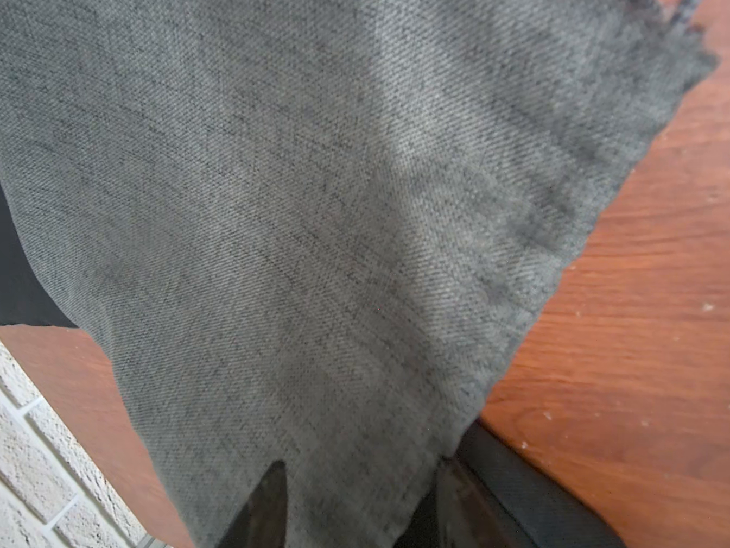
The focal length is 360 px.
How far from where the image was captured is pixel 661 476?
13.5cm

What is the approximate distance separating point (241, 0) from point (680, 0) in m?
0.103

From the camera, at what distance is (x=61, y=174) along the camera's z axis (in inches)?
6.28

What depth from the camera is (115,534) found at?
53.0 cm

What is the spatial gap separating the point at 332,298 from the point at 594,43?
9.2 centimetres

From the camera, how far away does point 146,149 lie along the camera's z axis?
13.4 centimetres

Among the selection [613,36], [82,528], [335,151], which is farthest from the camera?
[82,528]

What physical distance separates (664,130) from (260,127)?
109 mm

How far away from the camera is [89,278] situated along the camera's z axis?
0.177 m

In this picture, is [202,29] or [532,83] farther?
[202,29]

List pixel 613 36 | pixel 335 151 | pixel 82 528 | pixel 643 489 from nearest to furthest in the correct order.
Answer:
pixel 613 36 → pixel 335 151 → pixel 643 489 → pixel 82 528

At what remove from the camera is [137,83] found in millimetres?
124

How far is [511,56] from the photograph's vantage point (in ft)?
0.264

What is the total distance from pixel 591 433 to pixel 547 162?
0.104 m

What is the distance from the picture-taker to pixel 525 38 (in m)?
0.078

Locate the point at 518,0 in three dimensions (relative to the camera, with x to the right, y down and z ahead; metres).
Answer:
(0.032, -0.054, 0.076)

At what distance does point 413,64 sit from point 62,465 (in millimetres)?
615

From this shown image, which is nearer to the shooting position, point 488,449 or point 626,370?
point 626,370

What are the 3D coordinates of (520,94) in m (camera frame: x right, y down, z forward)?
(0.036, -0.039, 0.083)

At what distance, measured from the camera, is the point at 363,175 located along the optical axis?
0.104m

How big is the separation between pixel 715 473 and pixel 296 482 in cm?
14.8

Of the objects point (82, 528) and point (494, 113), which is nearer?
point (494, 113)

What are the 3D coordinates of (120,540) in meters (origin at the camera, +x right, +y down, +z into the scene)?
(-0.353, 0.360, 0.536)
